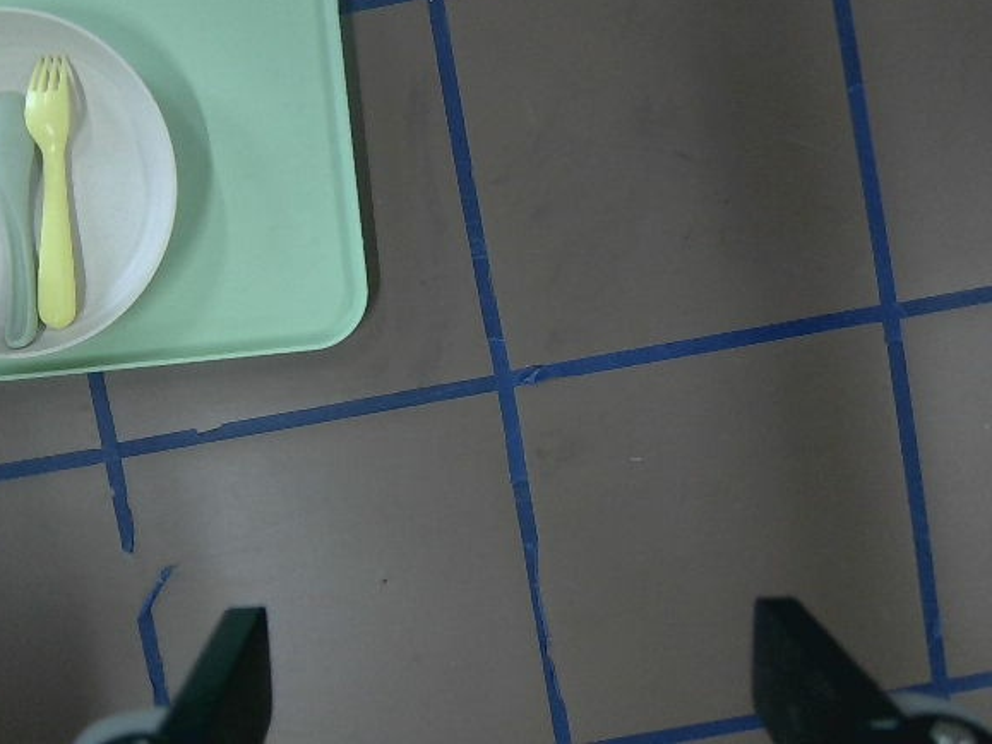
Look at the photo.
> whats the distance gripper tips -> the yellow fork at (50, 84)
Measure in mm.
Around 436 mm
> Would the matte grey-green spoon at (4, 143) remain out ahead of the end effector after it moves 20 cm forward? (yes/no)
Yes
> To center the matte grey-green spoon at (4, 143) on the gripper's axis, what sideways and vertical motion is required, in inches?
10.8 in to the left / 5.4 in up
